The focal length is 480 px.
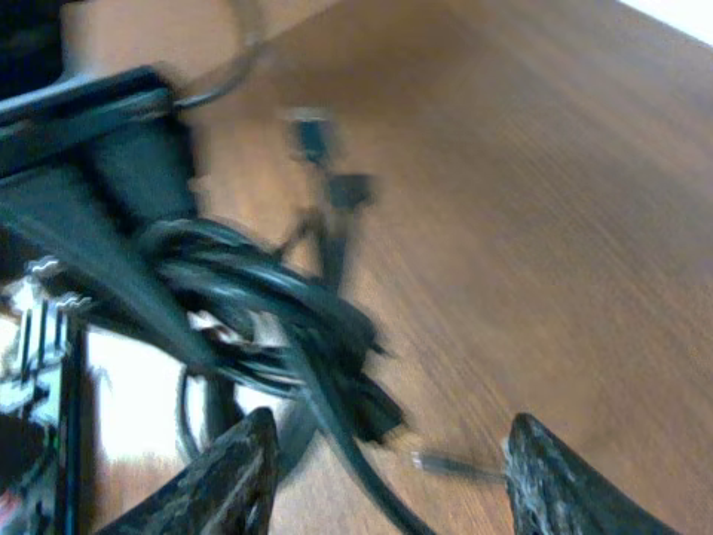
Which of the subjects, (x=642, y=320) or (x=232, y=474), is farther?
(x=642, y=320)

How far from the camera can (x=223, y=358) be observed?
0.506 feet

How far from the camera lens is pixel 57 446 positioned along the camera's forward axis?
0.451m

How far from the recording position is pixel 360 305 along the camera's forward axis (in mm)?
451

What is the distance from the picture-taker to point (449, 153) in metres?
0.521

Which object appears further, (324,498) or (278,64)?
(278,64)

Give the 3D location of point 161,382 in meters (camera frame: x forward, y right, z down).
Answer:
(0.489, -0.190, 0.113)

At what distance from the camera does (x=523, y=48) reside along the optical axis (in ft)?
1.898

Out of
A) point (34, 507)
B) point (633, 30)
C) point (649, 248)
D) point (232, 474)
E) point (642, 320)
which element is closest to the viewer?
point (232, 474)

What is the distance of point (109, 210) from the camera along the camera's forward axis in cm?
15.6

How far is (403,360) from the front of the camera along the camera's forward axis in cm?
40.3

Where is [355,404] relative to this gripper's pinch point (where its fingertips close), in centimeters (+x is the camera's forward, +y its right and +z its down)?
(4.6, -0.8, 0.5)

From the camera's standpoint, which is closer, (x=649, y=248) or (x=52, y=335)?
(x=649, y=248)

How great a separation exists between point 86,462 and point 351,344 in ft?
1.449

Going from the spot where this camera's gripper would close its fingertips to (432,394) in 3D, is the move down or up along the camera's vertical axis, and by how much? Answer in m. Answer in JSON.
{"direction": "down", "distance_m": 0.066}

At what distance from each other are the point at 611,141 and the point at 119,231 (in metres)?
0.451

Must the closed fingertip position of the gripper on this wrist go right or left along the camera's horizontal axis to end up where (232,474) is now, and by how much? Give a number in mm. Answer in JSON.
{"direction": "left", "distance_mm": 26}

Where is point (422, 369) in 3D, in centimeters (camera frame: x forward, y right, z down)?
(39.2, 5.5, 8.3)

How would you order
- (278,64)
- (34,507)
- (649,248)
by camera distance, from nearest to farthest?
(649,248) < (34,507) < (278,64)

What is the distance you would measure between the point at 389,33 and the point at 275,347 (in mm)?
677

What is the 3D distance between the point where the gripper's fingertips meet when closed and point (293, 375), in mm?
55

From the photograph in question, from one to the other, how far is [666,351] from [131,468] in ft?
1.490

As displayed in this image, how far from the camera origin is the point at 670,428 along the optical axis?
30.1 cm

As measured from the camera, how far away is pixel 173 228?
0.503ft

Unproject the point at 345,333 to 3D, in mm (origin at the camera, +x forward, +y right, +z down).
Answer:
(138, -3, 19)

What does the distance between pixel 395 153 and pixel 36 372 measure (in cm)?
44.1

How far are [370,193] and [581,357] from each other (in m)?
0.280
